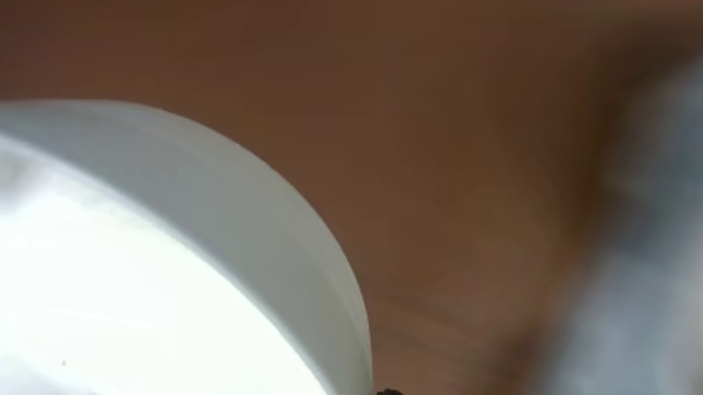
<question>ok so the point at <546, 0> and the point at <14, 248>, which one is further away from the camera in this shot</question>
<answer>point at <546, 0></answer>
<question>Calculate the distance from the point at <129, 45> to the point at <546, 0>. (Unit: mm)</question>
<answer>251</answer>
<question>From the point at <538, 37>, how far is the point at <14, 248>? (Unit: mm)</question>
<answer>303</answer>
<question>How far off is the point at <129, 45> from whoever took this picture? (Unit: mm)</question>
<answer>321</answer>
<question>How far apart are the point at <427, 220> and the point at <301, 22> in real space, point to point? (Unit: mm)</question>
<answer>140</answer>
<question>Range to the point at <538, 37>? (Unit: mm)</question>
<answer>333</answer>
